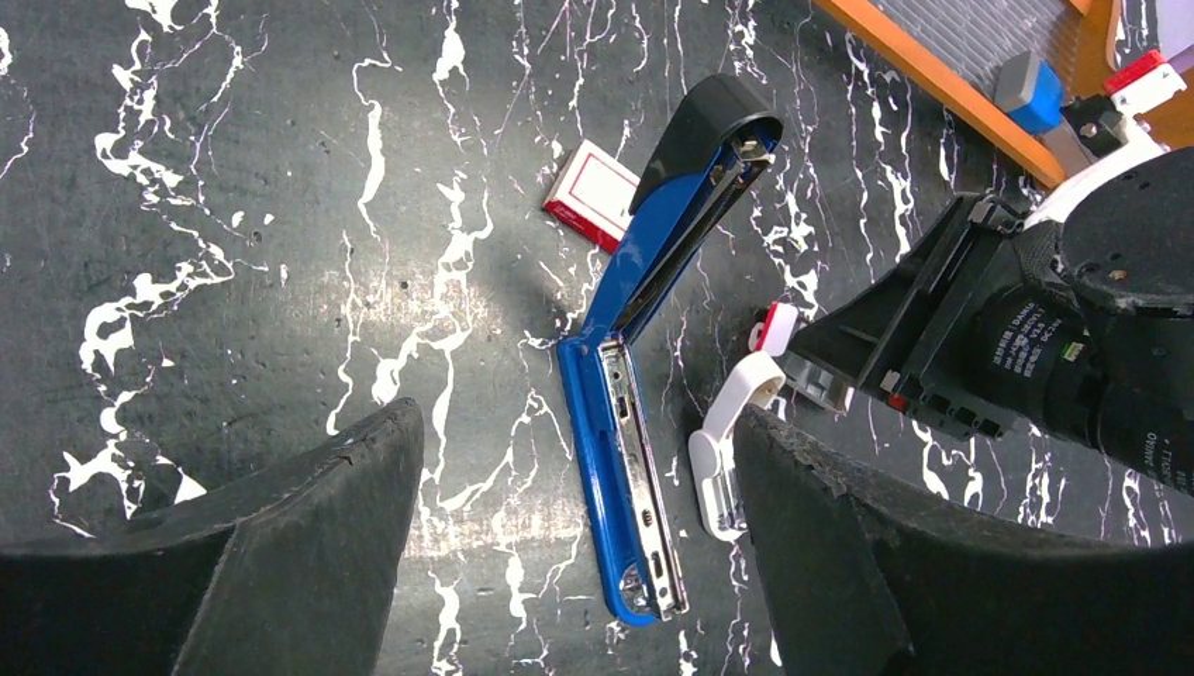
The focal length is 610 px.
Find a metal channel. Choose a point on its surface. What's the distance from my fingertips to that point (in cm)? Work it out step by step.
Where the fingertips would meet: pixel (576, 416), depth ≈ 14.9 cm
Metal channel: pixel (661, 578), depth ≈ 29.7 cm
Ahead = object depth - fingertip depth = 29.7 - 14.9 = 14.8 cm
Right of the fingertips ≈ 3.9 cm
Down from the fingertips ≈ 9.7 cm
Straight-line distance = sqrt(ahead^2 + right^2 + down^2) = sqrt(14.8^2 + 3.9^2 + 9.7^2) = 18.1 cm
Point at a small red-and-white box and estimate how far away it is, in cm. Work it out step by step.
Pixel: (590, 196)
Edges: (575, 228), (618, 164)
Apparent span = sqrt((618 - 575)^2 + (228 - 164)^2) = 77 px
Physical span ≈ 4.1 cm
Distance from the camera = focal length * physical span / apparent span = 610 * 4.1 / 77 = 32.5 cm
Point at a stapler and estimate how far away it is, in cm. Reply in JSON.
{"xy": [710, 158], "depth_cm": 18.8}
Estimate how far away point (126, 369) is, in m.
0.235
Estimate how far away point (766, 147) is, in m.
0.195
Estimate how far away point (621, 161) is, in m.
0.336
